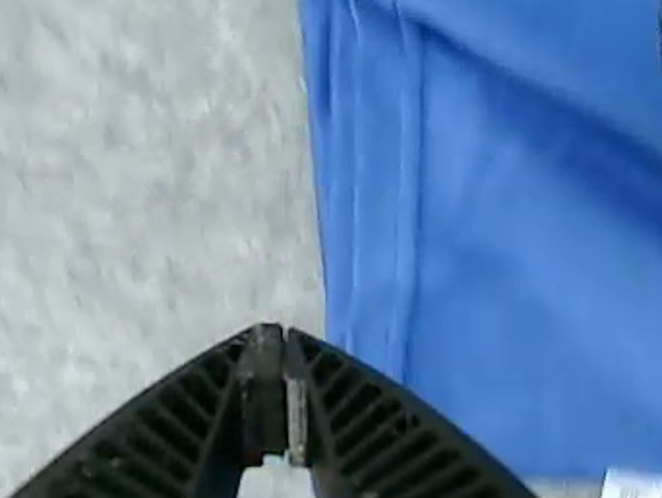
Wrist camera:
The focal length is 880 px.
Which one is deeper in the image, the spot at column 498, row 491 or the spot at column 300, row 431?
=> spot at column 300, row 431
Distance between the spot at column 498, row 491 and the spot at column 287, row 204 please
Give it in centimeters. No need to be exact.
=> 14
How far does the camera sit from the spot at column 37, row 175 in centimeters? No need to be exact.
=> 23
Depth reading at the spot at column 515, row 74 in centimeters? No need to be exact.
=> 21
Depth reading at the spot at column 262, row 293 in centimeters? No need to be exact.
=> 23
What's the distance from my viewpoint to the spot at column 287, row 204 in centimeters? No need to be exact.
=> 22
Depth to the spot at column 43, row 212, please. Give it in centimeters. No need to be exact.
=> 23
Q: distance between the spot at column 43, row 212 and the spot at column 262, row 293 in centimeters? No need to be exact.
=> 6
